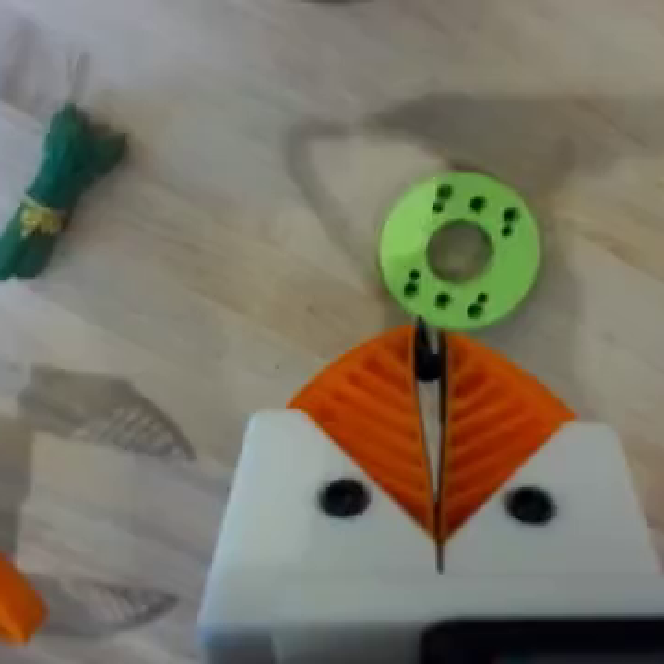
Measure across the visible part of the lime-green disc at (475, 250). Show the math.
True size ≈ 8.7 cm
Edge pixels: (380, 250), (539, 250)
Apparent size = 539 − 380 = 159 px
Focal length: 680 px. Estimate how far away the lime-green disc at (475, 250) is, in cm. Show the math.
Depth = focal length × true size ÷ apparent size = 680 × 8.7 ÷ 159 = 37.2 cm
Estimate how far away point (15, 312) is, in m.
0.388
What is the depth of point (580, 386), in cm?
41.3
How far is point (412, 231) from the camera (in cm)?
36.7
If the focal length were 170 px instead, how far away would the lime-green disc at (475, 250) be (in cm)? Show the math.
Depth = focal length × true size ÷ apparent size = 170 × 8.7 ÷ 159 = 9.3 cm
